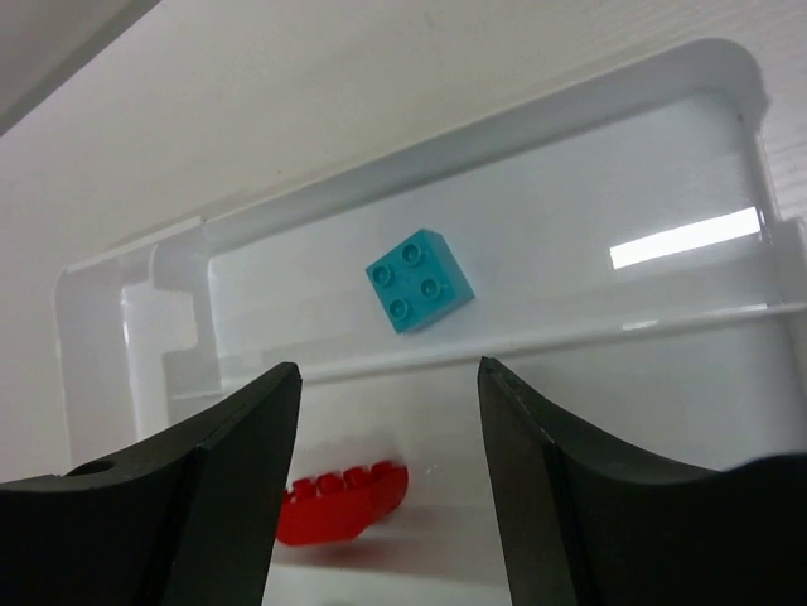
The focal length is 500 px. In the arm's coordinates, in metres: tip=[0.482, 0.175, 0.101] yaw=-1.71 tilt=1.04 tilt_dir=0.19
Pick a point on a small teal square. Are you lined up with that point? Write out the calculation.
Small teal square: at (419, 280)
Going straight down, the gripper lands at: (472, 363)
Offset right in the image ≈ -0.013 m
Offset up in the image ≈ 0.034 m
Image right, in the arm's axes = (cos(yaw), sin(yaw)) = (cos(-1.71), sin(-1.71)) = (-0.139, -0.990)
Image up, in the arm's axes = (-sin(yaw), cos(yaw)) = (0.990, -0.139)
Move = offset right × image right + offset up × image up = -0.013 × (-0.139, -0.990) + 0.034 × (0.990, -0.139) = (0.035, 0.008) m
Goal = tip + move = (0.482, 0.175) + (0.035, 0.008) = (0.517, 0.183) m
Length of the move = √(0.035² + 0.008²) = 0.036 m
Lined up (within 0.02 m)? 0.036 ≥ 0.02, so no
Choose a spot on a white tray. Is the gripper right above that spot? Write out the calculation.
White tray: at (603, 213)
Going straight down, the gripper lands at: (472, 363)
Offset right in the image ≈ 0.054 m
Offset up in the image ≈ 0.055 m
Image right, in the arm's axes = (cos(yaw), sin(yaw)) = (cos(-1.71), sin(-1.71)) = (-0.139, -0.990)
Image up, in the arm's axes = (-sin(yaw), cos(yaw)) = (0.990, -0.139)
Move = offset right × image right + offset up × image up = 0.054 × (-0.139, -0.990) + 0.055 × (0.990, -0.139) = (0.047, -0.061) m
Goal = tip + move = (0.482, 0.175) + (0.047, -0.061) = (0.529, 0.114) m
Length of the move = √(0.047² + (-0.061)²) = 0.077 m
Lined up (within 0.02 m)? 0.077 ≥ 0.02, so no
